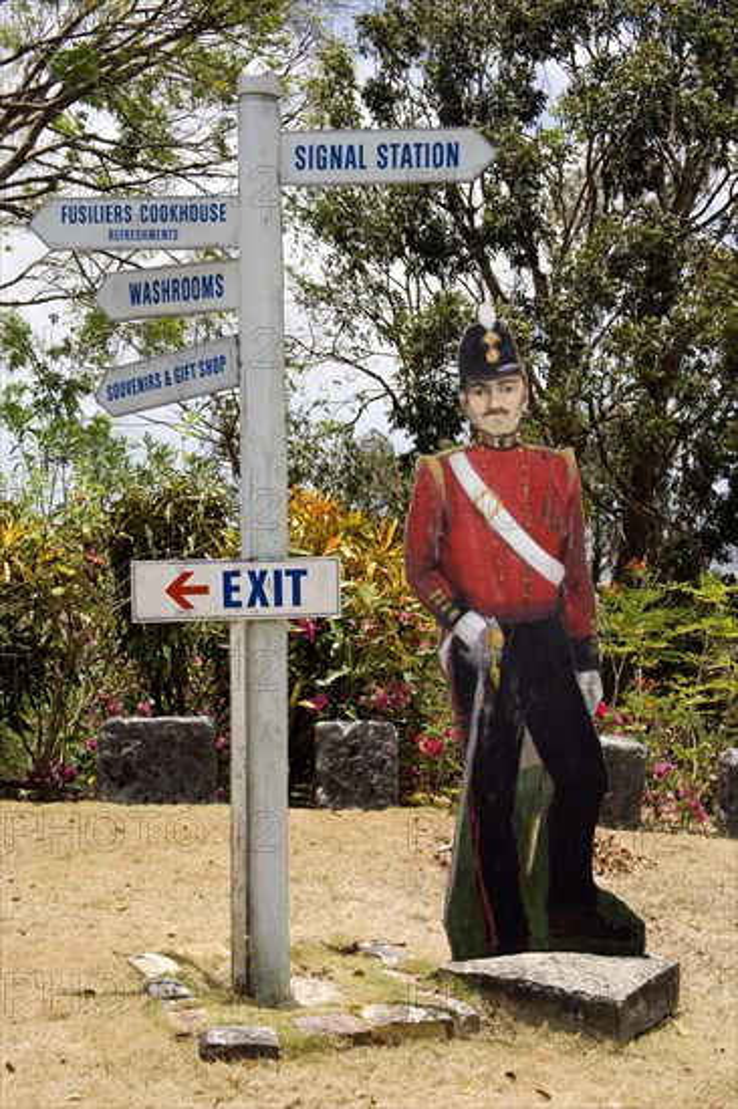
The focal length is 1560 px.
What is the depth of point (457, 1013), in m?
5.445
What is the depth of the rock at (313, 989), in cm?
569.5
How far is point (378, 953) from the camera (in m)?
6.203
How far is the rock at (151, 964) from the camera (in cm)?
578.9
